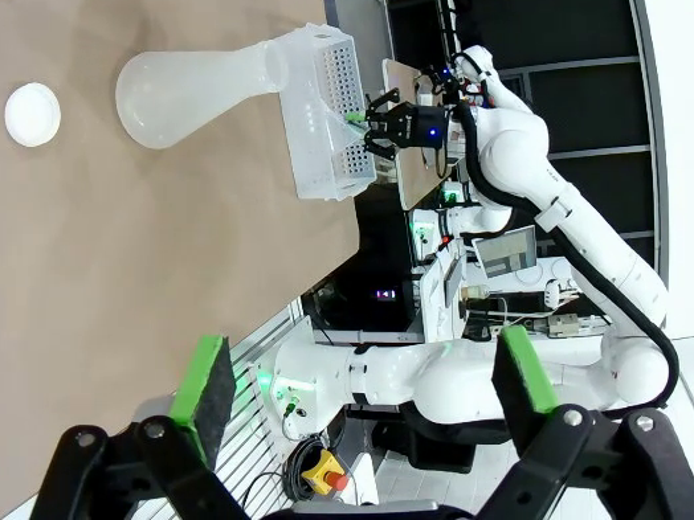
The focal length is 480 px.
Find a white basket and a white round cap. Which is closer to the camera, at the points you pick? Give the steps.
White basket: pixel (318, 176), depth ≈ 76.1 cm
White round cap: pixel (32, 110), depth ≈ 32.0 cm
Compare the depths: 32.0 < 76.1
Closer: white round cap
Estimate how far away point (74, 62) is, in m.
0.373
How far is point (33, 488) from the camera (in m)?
0.277
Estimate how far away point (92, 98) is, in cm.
39.6
